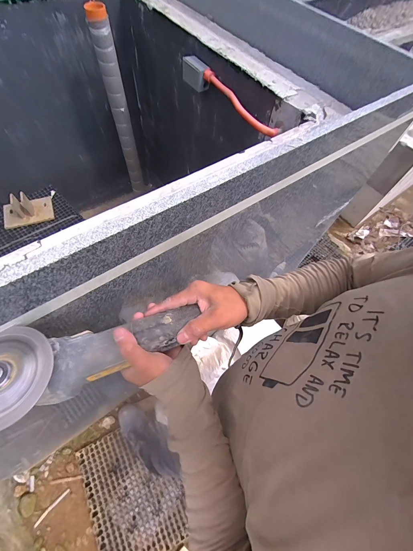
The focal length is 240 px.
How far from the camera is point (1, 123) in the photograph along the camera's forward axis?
1.171 metres

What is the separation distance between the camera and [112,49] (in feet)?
3.377

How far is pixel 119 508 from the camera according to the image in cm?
107.6

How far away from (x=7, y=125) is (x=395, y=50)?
1590 millimetres

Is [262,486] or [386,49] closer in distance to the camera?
[262,486]

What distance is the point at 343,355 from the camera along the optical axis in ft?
0.732

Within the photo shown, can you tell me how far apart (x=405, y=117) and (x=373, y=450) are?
0.772m

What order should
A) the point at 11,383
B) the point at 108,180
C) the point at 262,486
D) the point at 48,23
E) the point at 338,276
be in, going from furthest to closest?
the point at 108,180
the point at 48,23
the point at 338,276
the point at 11,383
the point at 262,486

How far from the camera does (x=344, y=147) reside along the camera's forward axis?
1.606 feet

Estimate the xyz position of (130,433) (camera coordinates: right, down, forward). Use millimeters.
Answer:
(-357, 740, 1117)

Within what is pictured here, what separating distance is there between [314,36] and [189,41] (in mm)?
450

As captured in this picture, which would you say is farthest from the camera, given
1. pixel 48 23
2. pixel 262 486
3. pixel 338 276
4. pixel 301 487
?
pixel 48 23

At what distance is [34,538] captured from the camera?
40.66 inches

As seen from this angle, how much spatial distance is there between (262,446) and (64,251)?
0.267 m

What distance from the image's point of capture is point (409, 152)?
58.89 inches

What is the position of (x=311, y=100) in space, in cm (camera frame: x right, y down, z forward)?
(31.6, -52.7, 71.9)

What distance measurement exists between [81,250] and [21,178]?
1.573 meters

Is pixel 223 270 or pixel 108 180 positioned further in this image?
pixel 108 180

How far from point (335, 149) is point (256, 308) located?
0.366m

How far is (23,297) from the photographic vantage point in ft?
0.856

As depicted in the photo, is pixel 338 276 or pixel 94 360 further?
pixel 338 276

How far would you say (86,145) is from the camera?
4.919 ft

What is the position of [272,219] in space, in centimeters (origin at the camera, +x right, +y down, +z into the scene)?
(53.2, -45.7, 193.7)
